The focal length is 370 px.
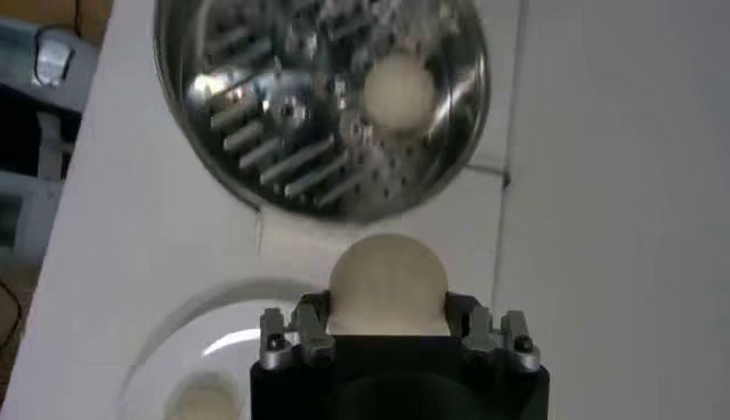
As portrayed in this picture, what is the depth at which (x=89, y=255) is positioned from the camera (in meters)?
0.442

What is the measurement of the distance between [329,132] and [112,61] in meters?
0.318

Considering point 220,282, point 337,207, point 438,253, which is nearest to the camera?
point 337,207

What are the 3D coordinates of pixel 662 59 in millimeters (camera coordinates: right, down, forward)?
(583, -301, 736)

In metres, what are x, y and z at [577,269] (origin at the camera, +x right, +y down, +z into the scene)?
(0.356, 0.099, 0.634)

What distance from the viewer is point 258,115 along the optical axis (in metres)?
0.365

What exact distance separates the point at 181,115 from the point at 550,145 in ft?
1.888

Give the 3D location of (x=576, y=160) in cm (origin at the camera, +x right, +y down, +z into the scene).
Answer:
(36.4, -9.0, 65.3)

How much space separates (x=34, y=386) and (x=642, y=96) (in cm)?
103.6

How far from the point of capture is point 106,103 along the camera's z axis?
1.520 feet

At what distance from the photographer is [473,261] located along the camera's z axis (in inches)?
22.80

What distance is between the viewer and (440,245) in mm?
566

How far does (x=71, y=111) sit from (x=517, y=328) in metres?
1.083

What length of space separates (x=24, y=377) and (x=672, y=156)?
1062 mm

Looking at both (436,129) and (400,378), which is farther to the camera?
(436,129)

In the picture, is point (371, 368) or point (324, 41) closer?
point (371, 368)

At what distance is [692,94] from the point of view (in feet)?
2.468

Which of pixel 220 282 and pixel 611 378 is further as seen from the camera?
pixel 611 378

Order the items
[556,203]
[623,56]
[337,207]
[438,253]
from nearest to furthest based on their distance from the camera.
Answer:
[337,207] < [438,253] < [556,203] < [623,56]

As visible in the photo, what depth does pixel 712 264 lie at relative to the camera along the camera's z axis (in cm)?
72.5

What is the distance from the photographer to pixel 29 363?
1.367 feet

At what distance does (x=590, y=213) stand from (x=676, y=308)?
26.0 centimetres

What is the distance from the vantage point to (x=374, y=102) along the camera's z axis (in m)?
0.373
